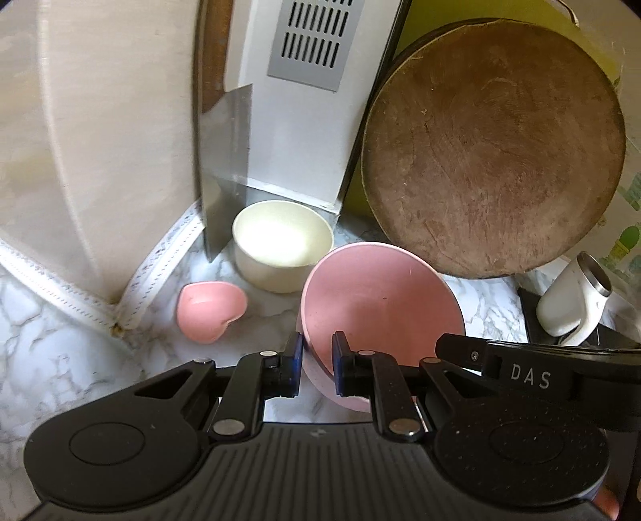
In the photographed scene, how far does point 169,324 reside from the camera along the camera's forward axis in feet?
0.935

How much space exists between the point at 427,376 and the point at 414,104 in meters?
0.268

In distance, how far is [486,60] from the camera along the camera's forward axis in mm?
203

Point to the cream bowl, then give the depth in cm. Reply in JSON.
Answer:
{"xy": [283, 245], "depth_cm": 39.3}

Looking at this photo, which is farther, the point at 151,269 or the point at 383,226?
the point at 383,226

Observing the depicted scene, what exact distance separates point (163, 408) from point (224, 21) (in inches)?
9.92

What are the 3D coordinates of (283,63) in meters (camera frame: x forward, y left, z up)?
(0.269, 0.036, 0.219)

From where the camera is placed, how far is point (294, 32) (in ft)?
0.790

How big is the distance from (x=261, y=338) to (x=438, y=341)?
0.621 ft

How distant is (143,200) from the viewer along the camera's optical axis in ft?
0.692

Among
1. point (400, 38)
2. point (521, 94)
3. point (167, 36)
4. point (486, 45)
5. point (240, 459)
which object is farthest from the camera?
point (400, 38)

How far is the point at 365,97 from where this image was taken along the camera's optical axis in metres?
0.281

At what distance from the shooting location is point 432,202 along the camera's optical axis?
34.5 cm

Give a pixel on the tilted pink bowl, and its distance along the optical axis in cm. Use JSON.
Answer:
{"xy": [381, 297], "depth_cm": 22.3}

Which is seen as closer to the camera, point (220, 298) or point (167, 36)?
point (167, 36)

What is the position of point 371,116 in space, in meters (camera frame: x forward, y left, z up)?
(0.274, -0.055, 0.153)

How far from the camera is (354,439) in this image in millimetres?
56

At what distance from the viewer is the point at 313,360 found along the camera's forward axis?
0.148 m

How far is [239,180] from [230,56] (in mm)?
152
